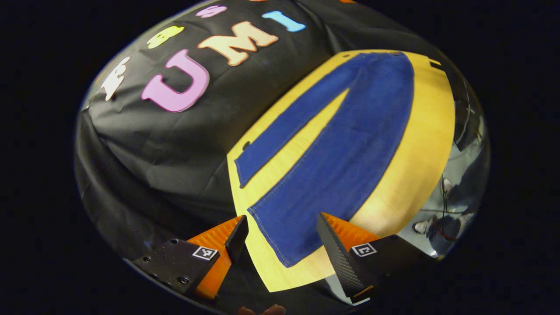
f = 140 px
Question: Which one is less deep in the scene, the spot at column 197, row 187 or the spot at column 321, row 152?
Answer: The spot at column 321, row 152.

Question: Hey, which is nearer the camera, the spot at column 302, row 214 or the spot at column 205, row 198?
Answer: The spot at column 302, row 214.

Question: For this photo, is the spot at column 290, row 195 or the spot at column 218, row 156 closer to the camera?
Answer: The spot at column 290, row 195.

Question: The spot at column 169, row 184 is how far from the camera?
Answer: 56.7 centimetres.

